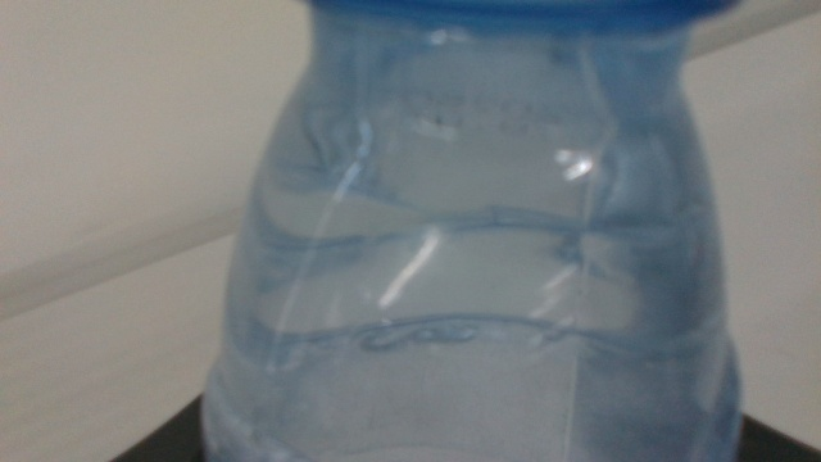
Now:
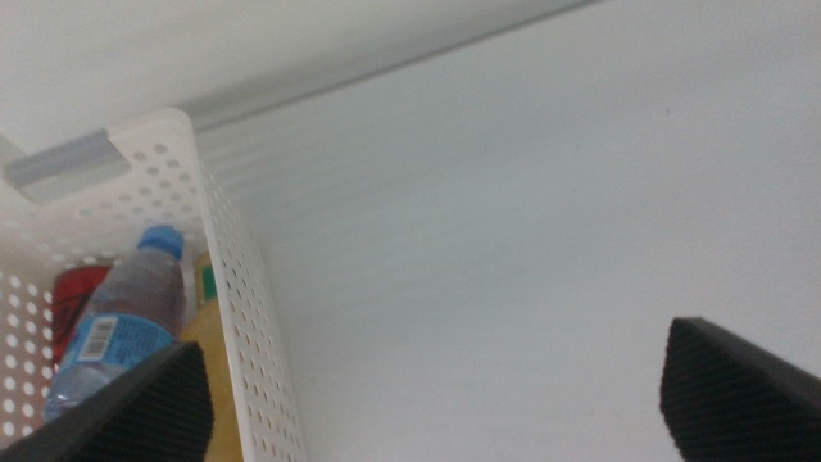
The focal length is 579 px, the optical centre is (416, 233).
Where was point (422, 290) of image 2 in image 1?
out of view
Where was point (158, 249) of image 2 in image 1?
out of view
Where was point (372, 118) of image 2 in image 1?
[107, 337]
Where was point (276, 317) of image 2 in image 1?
out of view
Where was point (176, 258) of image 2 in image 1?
out of view
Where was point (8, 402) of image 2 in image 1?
out of view
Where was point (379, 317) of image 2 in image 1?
out of view
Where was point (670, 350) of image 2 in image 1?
on the gripper
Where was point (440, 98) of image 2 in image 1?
[202, 298]
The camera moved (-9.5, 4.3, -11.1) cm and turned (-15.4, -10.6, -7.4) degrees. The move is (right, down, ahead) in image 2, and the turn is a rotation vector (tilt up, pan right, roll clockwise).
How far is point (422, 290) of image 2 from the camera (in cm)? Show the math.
Same point in image 1: out of view, so can't triangulate
Depth by eye ≈ 46.7 cm
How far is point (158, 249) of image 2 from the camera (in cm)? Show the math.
Same point in image 1: out of view, so can't triangulate
Depth by eye ≈ 44.4 cm
